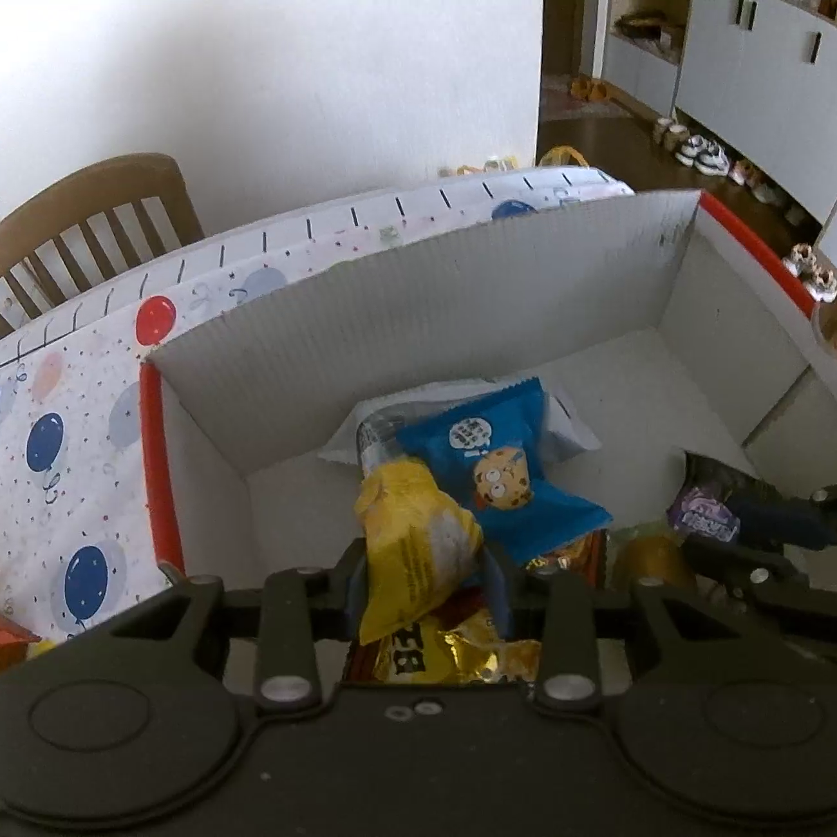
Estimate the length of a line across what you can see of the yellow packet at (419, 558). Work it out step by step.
Real size: about 5.0 cm
Opposite edges: (417, 460), (421, 617)
Apparent size = sqrt((421 - 417)^2 + (617 - 460)^2) = 157 px
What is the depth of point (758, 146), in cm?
130.0
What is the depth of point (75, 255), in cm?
54.7
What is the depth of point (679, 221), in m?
0.203
